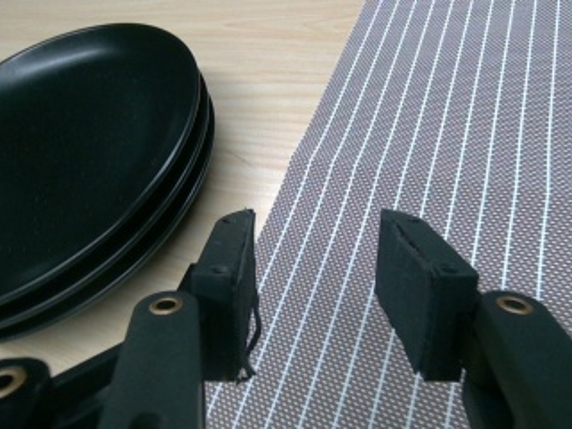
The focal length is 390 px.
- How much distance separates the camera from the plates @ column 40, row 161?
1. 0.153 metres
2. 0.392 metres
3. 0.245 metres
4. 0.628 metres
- 3. 0.245 metres
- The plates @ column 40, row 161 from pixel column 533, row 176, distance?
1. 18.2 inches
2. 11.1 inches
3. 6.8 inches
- 2. 11.1 inches
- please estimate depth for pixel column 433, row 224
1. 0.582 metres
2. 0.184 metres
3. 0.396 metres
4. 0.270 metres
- 2. 0.184 metres
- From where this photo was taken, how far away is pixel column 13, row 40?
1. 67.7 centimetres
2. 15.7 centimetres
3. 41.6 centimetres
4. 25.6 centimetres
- 3. 41.6 centimetres
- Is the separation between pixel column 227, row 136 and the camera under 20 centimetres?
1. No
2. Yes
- 1. No
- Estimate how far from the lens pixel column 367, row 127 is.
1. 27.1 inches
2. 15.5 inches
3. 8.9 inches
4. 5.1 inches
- 3. 8.9 inches
